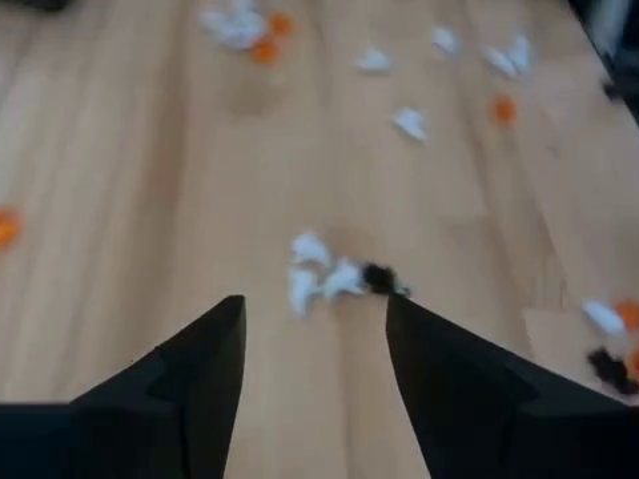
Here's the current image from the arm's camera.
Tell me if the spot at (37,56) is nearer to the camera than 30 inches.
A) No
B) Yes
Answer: B)
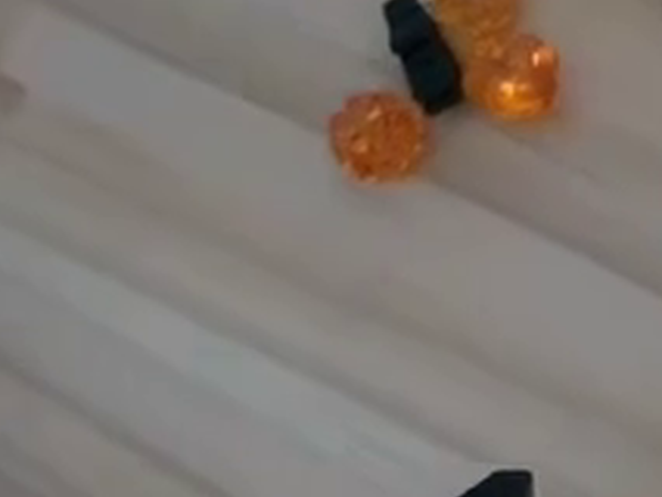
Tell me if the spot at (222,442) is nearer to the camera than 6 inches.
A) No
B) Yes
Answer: A)
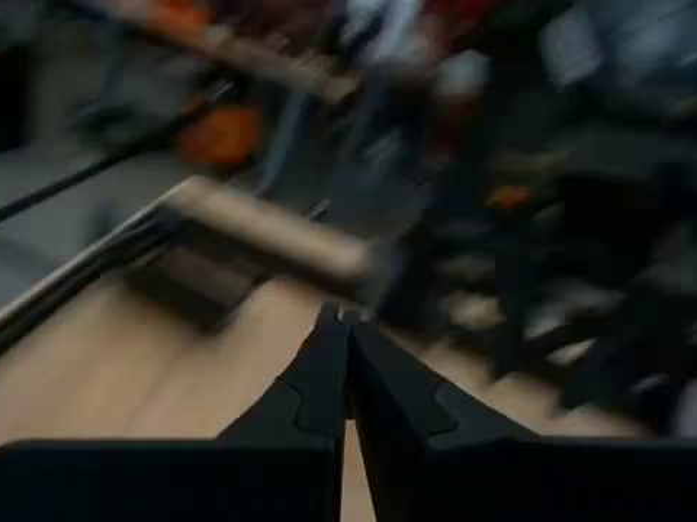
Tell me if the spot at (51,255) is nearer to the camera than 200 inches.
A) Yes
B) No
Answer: A)
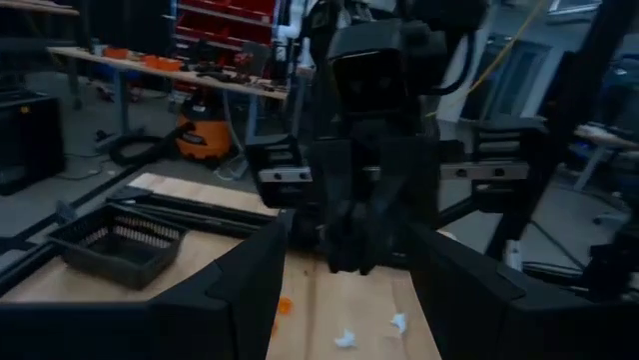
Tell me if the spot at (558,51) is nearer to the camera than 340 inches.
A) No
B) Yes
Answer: B)
